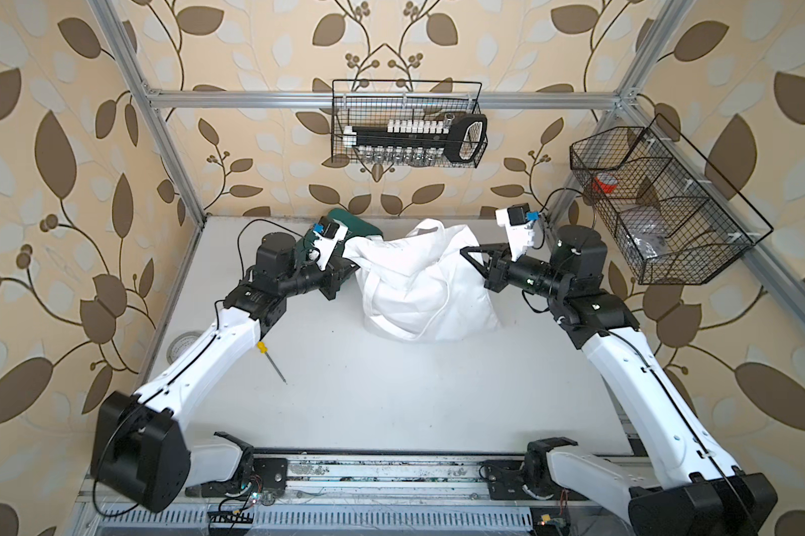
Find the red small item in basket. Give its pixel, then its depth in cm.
(606, 182), 89.1 cm
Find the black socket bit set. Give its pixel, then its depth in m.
(462, 138), 0.852 m
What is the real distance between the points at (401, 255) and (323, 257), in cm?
18.3
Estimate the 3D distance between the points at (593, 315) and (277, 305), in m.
0.463
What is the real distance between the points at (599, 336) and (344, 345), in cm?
57.0
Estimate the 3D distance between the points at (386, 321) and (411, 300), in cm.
10.4
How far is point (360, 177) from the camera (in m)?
1.142
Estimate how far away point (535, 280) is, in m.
0.601
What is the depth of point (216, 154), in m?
1.080
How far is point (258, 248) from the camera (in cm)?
59.1
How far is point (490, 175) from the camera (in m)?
1.129
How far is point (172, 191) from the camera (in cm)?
112.6
